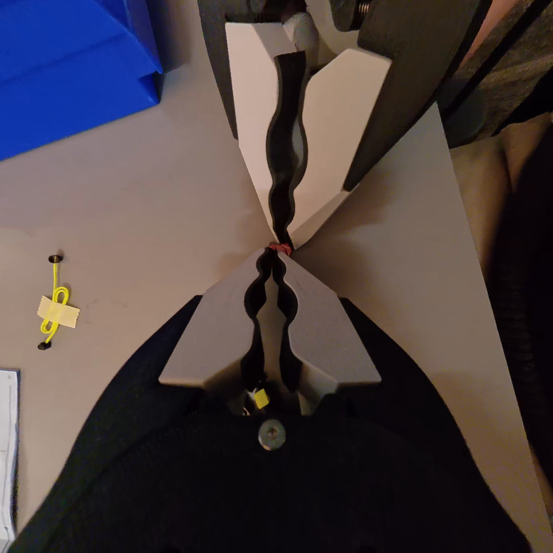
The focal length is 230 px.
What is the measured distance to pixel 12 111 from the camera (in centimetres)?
14.5

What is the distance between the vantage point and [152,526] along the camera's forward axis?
0.127ft

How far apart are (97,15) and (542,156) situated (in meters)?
0.27

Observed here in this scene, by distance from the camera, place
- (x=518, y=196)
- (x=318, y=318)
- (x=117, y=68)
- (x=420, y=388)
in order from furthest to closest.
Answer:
1. (x=518, y=196)
2. (x=117, y=68)
3. (x=318, y=318)
4. (x=420, y=388)

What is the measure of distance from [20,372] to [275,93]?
26.7 centimetres

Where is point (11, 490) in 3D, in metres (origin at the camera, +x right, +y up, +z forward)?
(-0.206, -0.167, 0.181)

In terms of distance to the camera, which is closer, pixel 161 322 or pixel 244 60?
pixel 244 60

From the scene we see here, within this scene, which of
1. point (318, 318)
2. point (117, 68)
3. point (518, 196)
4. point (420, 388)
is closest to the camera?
point (420, 388)

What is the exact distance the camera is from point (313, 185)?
0.327 feet

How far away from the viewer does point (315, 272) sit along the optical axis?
0.512ft

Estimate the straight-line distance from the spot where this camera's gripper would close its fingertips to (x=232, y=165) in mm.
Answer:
72

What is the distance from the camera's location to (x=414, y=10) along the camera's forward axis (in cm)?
5.3

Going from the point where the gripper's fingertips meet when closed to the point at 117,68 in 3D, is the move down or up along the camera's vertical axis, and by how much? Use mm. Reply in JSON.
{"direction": "up", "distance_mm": 106}

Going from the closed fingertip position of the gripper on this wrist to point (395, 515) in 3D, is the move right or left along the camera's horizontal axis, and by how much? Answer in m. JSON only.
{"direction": "right", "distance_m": 0.021}

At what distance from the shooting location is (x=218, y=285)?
0.336 feet

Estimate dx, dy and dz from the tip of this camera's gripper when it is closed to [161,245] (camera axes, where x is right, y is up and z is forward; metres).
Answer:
(-0.084, 0.008, 0.017)

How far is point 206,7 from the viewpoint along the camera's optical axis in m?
0.08

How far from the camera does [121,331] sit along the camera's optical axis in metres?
0.17

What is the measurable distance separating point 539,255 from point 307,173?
0.543 ft

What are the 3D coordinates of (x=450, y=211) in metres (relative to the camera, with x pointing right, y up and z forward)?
(0.109, 0.041, 0.146)

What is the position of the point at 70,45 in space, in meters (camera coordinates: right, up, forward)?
(-0.103, 0.116, 0.116)

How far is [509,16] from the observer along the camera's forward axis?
0.78m

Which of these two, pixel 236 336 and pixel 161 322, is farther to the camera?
pixel 161 322

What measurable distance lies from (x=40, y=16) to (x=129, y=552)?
0.619ft

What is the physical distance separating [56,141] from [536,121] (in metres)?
0.38

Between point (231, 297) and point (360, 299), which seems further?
point (360, 299)

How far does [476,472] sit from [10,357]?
289 mm
